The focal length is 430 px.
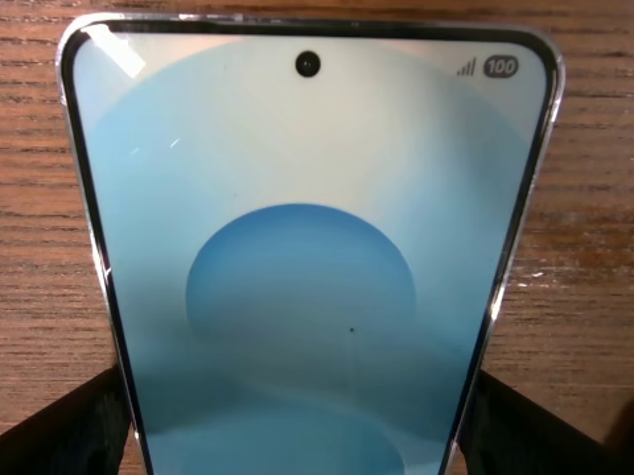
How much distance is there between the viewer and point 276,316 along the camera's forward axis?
0.075 meters

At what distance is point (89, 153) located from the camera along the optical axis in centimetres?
6.3

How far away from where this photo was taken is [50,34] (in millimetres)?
64

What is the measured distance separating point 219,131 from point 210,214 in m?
0.013

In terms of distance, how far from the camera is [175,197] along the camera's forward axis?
6.6 cm

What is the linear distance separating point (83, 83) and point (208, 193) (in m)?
0.023

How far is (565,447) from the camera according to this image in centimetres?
6.2

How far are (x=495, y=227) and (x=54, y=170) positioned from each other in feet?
0.250

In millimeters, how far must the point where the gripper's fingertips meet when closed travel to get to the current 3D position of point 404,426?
25

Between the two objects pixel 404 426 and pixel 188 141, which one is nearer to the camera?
pixel 188 141

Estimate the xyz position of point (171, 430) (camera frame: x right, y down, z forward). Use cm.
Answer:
(-3.0, 4.0, 8.7)

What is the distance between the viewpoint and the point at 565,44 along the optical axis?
6.7 centimetres

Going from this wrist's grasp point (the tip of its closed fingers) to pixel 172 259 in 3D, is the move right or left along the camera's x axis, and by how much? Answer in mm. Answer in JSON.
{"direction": "left", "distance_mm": 19}

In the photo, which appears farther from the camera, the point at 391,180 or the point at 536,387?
the point at 536,387

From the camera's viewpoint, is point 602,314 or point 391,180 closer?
point 391,180

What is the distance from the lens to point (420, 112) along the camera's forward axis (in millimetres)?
62

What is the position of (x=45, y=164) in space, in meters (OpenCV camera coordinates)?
(-0.047, -0.013, 0.072)

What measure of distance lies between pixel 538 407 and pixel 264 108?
6.7cm

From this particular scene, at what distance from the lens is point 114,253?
70 millimetres

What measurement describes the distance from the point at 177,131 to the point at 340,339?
1.78 inches

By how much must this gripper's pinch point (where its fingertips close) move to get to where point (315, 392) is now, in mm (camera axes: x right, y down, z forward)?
(5, -4, -12)

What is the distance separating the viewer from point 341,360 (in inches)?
3.16

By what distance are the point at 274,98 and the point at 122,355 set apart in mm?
55

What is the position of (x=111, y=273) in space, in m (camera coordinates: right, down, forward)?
(-0.035, 0.006, 0.071)
